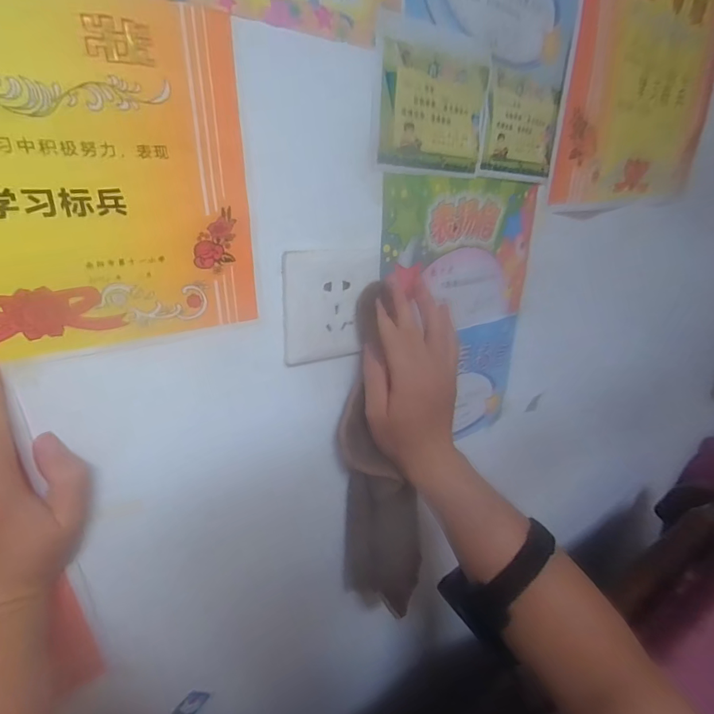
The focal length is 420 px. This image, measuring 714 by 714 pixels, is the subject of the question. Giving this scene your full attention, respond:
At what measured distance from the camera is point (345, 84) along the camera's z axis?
0.287 m

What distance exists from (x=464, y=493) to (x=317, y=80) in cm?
33.1

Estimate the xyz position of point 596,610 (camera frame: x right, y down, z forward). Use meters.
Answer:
(0.187, 0.197, 0.324)

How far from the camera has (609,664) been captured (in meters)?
0.312

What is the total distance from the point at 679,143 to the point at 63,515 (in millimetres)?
790

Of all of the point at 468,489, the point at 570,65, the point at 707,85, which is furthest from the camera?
the point at 707,85

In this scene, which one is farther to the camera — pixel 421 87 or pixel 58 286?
pixel 421 87

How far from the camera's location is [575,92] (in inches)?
16.35

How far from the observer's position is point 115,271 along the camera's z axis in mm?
245

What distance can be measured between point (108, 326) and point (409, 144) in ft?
0.839

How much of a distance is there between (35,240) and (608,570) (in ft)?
4.624

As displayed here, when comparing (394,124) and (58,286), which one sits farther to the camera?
(394,124)

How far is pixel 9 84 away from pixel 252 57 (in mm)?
126

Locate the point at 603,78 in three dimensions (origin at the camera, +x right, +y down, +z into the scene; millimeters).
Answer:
(253, -285, 427)

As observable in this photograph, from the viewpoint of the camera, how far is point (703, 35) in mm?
508

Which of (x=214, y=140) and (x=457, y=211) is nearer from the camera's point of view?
(x=214, y=140)

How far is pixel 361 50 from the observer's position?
0.286 m

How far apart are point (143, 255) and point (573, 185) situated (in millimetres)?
449

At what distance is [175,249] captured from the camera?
259 millimetres

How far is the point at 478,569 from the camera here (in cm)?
34.3

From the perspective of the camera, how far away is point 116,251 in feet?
0.794

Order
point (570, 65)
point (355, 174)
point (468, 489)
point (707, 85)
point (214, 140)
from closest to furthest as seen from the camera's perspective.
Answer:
1. point (214, 140)
2. point (355, 174)
3. point (468, 489)
4. point (570, 65)
5. point (707, 85)

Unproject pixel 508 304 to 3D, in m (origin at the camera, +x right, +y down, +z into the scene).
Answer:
(0.172, -0.060, 0.475)
